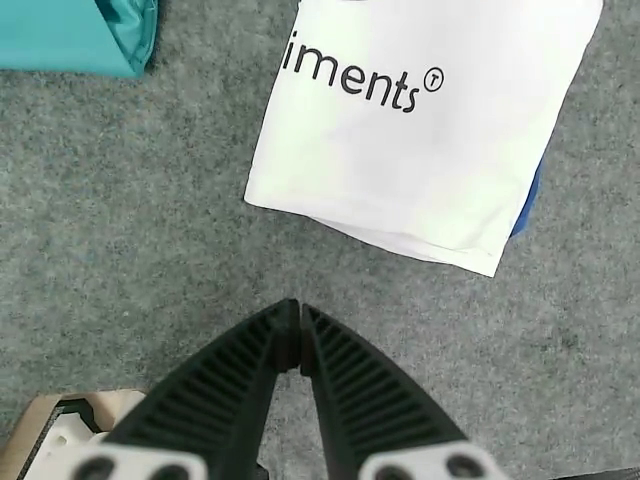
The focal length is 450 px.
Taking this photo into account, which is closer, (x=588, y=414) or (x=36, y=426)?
(x=36, y=426)

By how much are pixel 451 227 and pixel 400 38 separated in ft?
0.315

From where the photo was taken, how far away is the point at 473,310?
0.289 metres

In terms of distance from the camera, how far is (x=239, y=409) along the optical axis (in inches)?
3.51

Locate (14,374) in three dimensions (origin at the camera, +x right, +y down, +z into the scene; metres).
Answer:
(-0.166, 0.071, 0.237)

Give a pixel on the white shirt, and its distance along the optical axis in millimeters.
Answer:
(431,130), 231 millimeters

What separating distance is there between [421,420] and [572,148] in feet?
0.856

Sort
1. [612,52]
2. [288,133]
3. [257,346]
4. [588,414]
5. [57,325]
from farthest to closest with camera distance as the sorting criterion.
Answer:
[588,414] → [612,52] → [57,325] → [288,133] → [257,346]

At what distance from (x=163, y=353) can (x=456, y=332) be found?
0.177 metres

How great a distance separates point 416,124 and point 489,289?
0.123m

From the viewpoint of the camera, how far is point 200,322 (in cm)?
25.2

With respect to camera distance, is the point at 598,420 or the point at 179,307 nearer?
the point at 179,307

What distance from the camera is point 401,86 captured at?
223 millimetres

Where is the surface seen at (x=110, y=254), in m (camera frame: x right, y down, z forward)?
(-0.116, 0.007, 0.239)

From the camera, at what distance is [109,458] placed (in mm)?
73

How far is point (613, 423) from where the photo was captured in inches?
12.72

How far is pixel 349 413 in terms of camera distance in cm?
9.0

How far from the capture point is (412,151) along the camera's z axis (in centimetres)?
23.0
